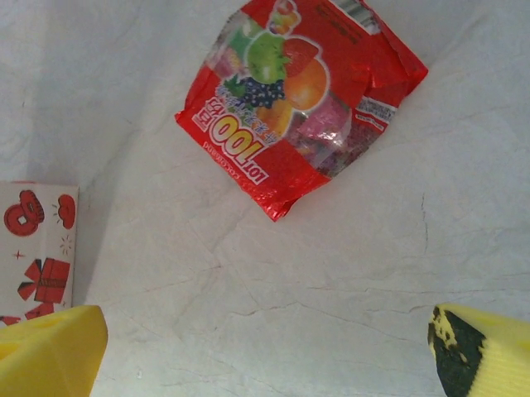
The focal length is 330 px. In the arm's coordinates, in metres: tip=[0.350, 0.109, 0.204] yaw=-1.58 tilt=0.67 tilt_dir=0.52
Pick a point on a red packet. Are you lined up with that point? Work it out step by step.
Red packet: pixel (302, 99)
Spot straight below the gripper: (352, 264)
Offset right in the image ~ -0.021 m
Offset up in the image ~ 0.121 m
Image right, in the arm's axes = (cos(yaw), sin(yaw)) = (cos(-1.58), sin(-1.58)) = (-0.009, -1.000)
Image up, in the arm's axes = (-sin(yaw), cos(yaw)) = (1.000, -0.009)
Move = offset right * image right + offset up * image up = -0.021 * (-0.009, -1.000) + 0.121 * (1.000, -0.009) = (0.121, 0.020) m
Target = tip + move = (0.350, 0.109) + (0.121, 0.020) = (0.471, 0.129) m
Distance to move = sqrt(0.121**2 + 0.020**2) = 0.123 m
Lined up (within 0.02 m)? 0.123 >= 0.02, so no
